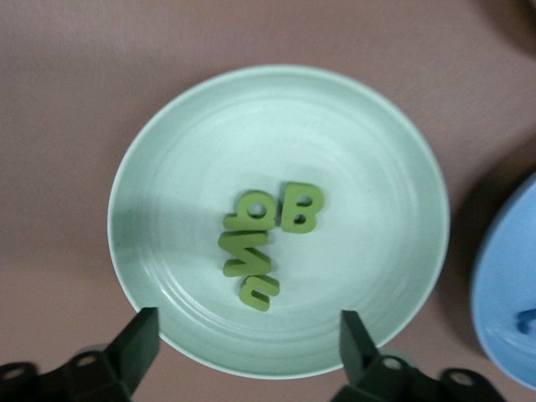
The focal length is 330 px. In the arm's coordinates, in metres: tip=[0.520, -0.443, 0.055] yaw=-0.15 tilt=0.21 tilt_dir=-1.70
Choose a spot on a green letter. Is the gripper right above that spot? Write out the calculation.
Green letter: at (304, 198)
Where the gripper would land: (254, 276)
Error right in the image ~ 0.033 m
Error up in the image ~ 0.051 m
Image right, in the arm's axes = (cos(yaw), sin(yaw)) = (cos(-0.15), sin(-0.15)) = (0.989, -0.149)
Image up, in the arm's axes = (-sin(yaw), cos(yaw)) = (0.149, 0.989)
Move = error right * image right + error up * image up = 0.033 * (0.989, -0.149) + 0.051 * (0.149, 0.989) = (0.040, 0.046) m
New position = tip + move = (0.520, -0.443) + (0.040, 0.046) = (0.560, -0.397) m
Length of the move = sqrt(0.040**2 + 0.046**2) = 0.061 m
Lined up (within 0.02 m)? 0.061 >= 0.02, so no
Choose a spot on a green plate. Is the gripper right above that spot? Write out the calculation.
Green plate: at (266, 127)
Where the gripper would land: (254, 276)
Error right in the image ~ 0.010 m
Error up in the image ~ 0.095 m
Image right, in the arm's axes = (cos(yaw), sin(yaw)) = (cos(-0.15), sin(-0.15)) = (0.989, -0.149)
Image up, in the arm's axes = (-sin(yaw), cos(yaw)) = (0.149, 0.989)
Move = error right * image right + error up * image up = 0.010 * (0.989, -0.149) + 0.095 * (0.149, 0.989) = (0.024, 0.092) m
New position = tip + move = (0.520, -0.443) + (0.024, 0.092) = (0.544, -0.351) m
Length of the move = sqrt(0.024**2 + 0.092**2) = 0.095 m
Lined up (within 0.02 m)? 0.095 >= 0.02, so no
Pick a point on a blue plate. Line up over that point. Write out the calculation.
Blue plate: at (503, 301)
Where the gripper would land: (254, 276)
Error right in the image ~ 0.172 m
Error up in the image ~ -0.026 m
Image right, in the arm's axes = (cos(yaw), sin(yaw)) = (cos(-0.15), sin(-0.15)) = (0.989, -0.149)
Image up, in the arm's axes = (-sin(yaw), cos(yaw)) = (0.149, 0.989)
Move = error right * image right + error up * image up = 0.172 * (0.989, -0.149) + (-0.026) * (0.149, 0.989) = (0.166, -0.051) m
New position = tip + move = (0.520, -0.443) + (0.166, -0.051) = (0.686, -0.494) m
Length of the move = sqrt(0.166**2 + (-0.051)**2) = 0.174 m
Lined up before moving (within 0.02 m)? 0.174 >= 0.02, so no
